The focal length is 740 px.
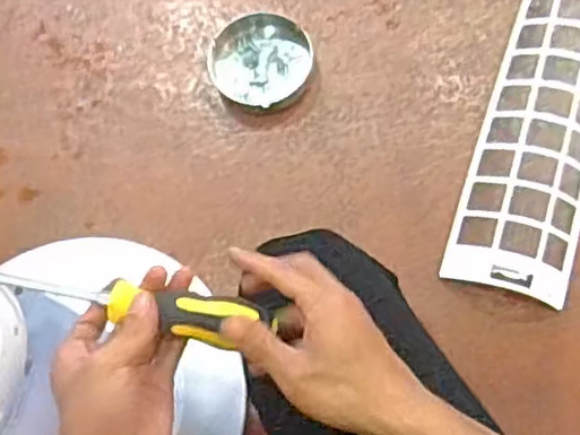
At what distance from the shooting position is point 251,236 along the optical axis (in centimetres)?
85.3

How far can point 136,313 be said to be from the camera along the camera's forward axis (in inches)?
18.27

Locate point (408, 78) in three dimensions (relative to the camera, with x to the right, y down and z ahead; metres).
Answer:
(0.141, -0.165, 0.877)

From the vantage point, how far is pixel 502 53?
87.1 cm

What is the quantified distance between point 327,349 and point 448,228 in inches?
16.16

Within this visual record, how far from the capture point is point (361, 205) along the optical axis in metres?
0.833

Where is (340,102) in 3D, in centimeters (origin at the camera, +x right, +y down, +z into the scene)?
(5.9, -13.4, 86.4)

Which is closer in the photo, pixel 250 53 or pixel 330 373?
pixel 330 373

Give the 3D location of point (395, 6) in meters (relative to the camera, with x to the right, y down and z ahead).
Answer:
(0.128, -0.258, 0.905)

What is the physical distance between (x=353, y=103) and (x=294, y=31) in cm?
10.8

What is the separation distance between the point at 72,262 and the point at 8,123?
0.233m

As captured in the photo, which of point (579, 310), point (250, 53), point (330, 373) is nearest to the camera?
point (330, 373)

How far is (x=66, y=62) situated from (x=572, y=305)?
2.139 ft

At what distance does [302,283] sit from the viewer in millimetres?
450

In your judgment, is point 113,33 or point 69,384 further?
point 113,33

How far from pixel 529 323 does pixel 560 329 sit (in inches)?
1.27

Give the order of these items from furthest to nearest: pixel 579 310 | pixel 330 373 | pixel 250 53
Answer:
pixel 250 53, pixel 579 310, pixel 330 373

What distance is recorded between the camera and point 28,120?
2.978 feet

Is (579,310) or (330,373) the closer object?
(330,373)

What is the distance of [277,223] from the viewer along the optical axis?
2.781ft

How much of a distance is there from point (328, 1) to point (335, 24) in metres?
0.035

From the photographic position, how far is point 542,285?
2.487ft

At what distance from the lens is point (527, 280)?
29.70 inches
